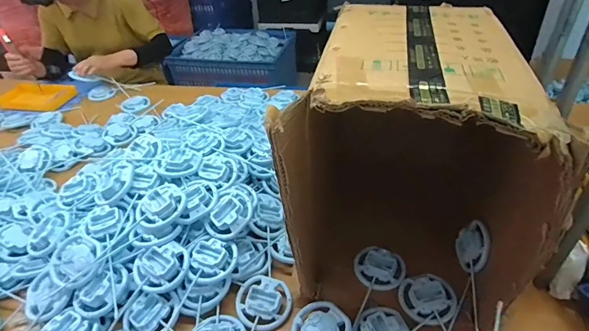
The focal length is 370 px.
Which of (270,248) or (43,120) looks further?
(43,120)

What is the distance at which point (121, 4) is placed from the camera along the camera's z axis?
1.601 metres

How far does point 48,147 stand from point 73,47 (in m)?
0.713

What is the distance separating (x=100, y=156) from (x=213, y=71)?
62.84 inches

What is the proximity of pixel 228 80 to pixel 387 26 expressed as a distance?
209.5cm

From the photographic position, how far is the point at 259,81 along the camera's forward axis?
100.11 inches

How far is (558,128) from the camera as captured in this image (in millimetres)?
412

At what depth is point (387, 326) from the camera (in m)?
0.639

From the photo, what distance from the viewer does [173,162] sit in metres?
0.834

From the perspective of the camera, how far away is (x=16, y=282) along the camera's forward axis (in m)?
0.813

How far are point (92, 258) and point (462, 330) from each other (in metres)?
0.723

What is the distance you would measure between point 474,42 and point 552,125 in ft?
0.808

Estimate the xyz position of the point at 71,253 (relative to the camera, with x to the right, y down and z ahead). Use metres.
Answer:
(-0.441, 0.175, 0.752)

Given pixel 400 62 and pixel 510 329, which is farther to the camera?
pixel 510 329

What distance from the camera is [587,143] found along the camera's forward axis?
0.399 metres

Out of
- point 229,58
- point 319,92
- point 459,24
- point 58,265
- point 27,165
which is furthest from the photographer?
point 229,58

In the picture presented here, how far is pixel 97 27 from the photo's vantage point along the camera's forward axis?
165.0 cm

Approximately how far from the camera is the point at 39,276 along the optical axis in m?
0.778

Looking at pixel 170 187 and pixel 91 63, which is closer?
pixel 170 187

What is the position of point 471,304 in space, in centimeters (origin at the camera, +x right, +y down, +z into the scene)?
(32.4, 25.3, 65.7)

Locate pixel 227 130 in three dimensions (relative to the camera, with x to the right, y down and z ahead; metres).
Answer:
(-0.175, -0.090, 0.981)

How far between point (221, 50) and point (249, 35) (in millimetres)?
259

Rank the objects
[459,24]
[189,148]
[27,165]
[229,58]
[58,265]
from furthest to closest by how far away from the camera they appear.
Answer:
[229,58]
[27,165]
[189,148]
[58,265]
[459,24]
